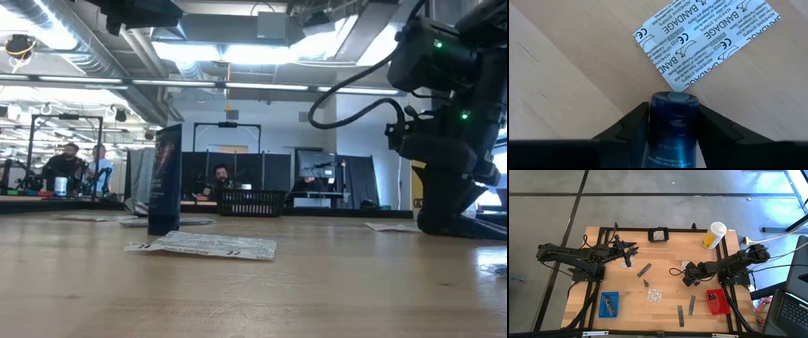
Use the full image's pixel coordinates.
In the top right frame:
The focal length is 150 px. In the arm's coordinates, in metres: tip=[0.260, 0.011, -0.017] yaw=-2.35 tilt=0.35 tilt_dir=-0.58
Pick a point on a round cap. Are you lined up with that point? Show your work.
Round cap: at (654, 122)
Spot straight below the gripper: (672, 109)
Offset right in the picture ≈ -0.011 m
Offset up in the picture ≈ -0.004 m
Picture right, in the arm's axes = (cos(yaw), sin(yaw)) = (cos(-2.35), sin(-2.35)) = (-0.703, -0.711)
Picture up, in the arm's axes = (-sin(yaw), cos(yaw)) = (0.711, -0.703)
Move = offset right × picture right + offset up × picture up = -0.011 × (-0.703, -0.711) + (-0.004) × (0.711, -0.703) = (0.005, 0.011) m
Target = tip + move = (0.260, 0.011) + (0.005, 0.011) = (0.265, 0.022) m
Length of the move = √(0.005² + 0.011²) = 0.012 m
Lined up (within 0.02 m)? 0.012 < 0.02, so yes
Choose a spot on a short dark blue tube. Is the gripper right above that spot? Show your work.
Short dark blue tube: at (672, 135)
Spot straight below the gripper: (672, 109)
Offset right in the picture ≈ -0.001 m
Offset up in the picture ≈ -0.010 m
Picture right, in the arm's axes = (cos(yaw), sin(yaw)) = (cos(-2.35), sin(-2.35)) = (-0.703, -0.711)
Picture up, in the arm's axes = (-sin(yaw), cos(yaw)) = (0.711, -0.703)
Move = offset right × picture right + offset up × picture up = -0.001 × (-0.703, -0.711) + (-0.010) × (0.711, -0.703) = (-0.006, 0.008) m
Target = tip + move = (0.260, 0.011) + (-0.006, 0.008) = (0.254, 0.019) m
Length of the move = √((-0.006)² + 0.008²) = 0.010 m
Lined up (within 0.02 m)? 0.010 < 0.02, so yes
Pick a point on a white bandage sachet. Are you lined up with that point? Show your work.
White bandage sachet: at (705, 37)
Spot straight below the gripper: (672, 109)
Offset right in the picture ≈ 0.023 m
Offset up in the picture ≈ 0.051 m
Picture right, in the arm's axes = (cos(yaw), sin(yaw)) = (cos(-2.35), sin(-2.35)) = (-0.703, -0.711)
Picture up, in the arm's axes = (-sin(yaw), cos(yaw)) = (0.711, -0.703)
Move = offset right × picture right + offset up × picture up = 0.023 × (-0.703, -0.711) + 0.051 × (0.711, -0.703) = (0.020, -0.052) m
Target = tip + move = (0.260, 0.011) + (0.020, -0.052) = (0.280, -0.041) m
Length of the move = √(0.020² + (-0.052)²) = 0.056 m
Lined up (within 0.02 m)? 0.056 ≥ 0.02, so no
